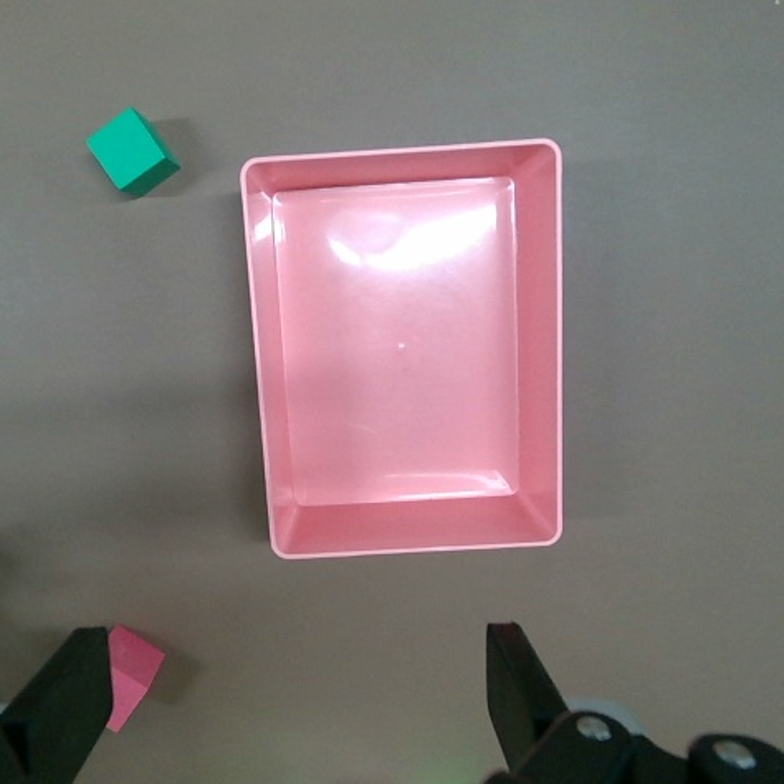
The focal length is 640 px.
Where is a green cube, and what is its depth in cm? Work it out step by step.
Location: (129, 149)
Opposite edges: (107, 172), (157, 135)
Size in the image = sqrt((157 - 107)^2 + (172 - 135)^2) = 62 px
Physical size: about 5.3 cm
Depth = focal length * physical size / size in the image = 640 * 5.3 / 62 = 54.7 cm
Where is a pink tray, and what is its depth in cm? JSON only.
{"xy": [406, 265], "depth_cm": 58.5}
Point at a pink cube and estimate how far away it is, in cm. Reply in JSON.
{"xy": [136, 660], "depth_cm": 63.1}
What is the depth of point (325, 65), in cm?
55.6
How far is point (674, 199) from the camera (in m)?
0.569
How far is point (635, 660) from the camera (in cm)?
65.3
